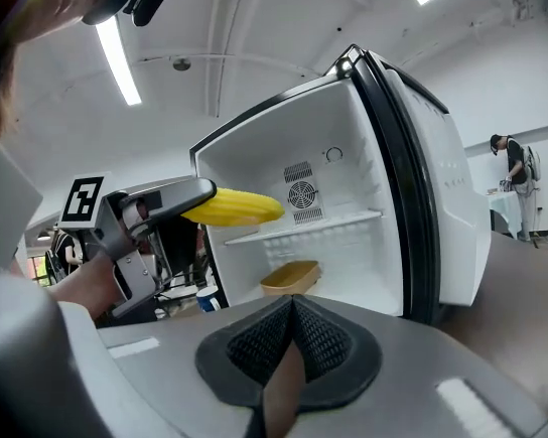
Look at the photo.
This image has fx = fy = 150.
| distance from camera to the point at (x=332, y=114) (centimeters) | 27.7 |
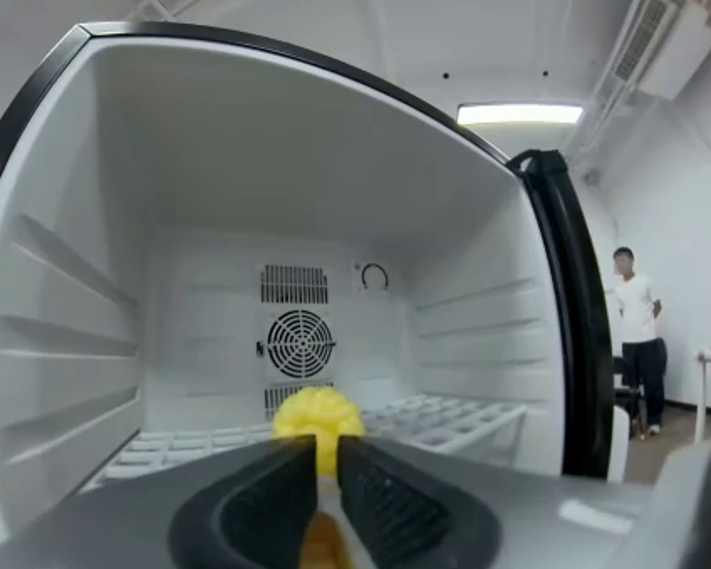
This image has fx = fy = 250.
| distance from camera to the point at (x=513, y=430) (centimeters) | 22.9 |
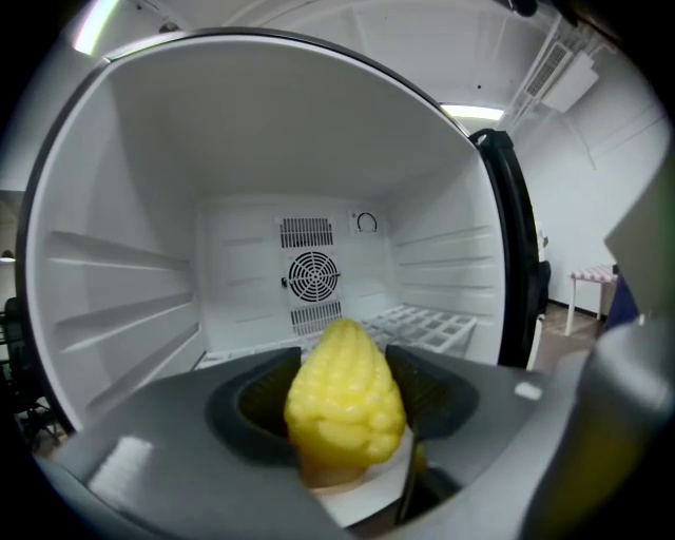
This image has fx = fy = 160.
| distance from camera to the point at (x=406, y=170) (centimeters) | 20.7 |
